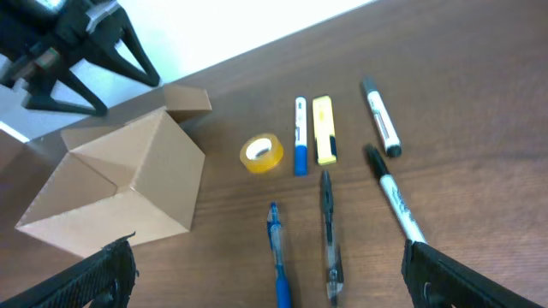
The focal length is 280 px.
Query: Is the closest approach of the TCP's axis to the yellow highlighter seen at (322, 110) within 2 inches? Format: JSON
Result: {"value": false}
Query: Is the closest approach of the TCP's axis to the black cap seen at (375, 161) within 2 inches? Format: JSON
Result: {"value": false}
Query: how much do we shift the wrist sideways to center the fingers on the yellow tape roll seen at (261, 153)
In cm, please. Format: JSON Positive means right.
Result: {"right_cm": -1.5}
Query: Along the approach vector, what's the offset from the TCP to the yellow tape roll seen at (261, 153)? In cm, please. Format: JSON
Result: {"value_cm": 27.4}
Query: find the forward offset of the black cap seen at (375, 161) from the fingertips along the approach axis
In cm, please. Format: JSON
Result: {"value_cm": 19.5}
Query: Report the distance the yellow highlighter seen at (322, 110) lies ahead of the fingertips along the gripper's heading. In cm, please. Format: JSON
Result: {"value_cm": 29.2}
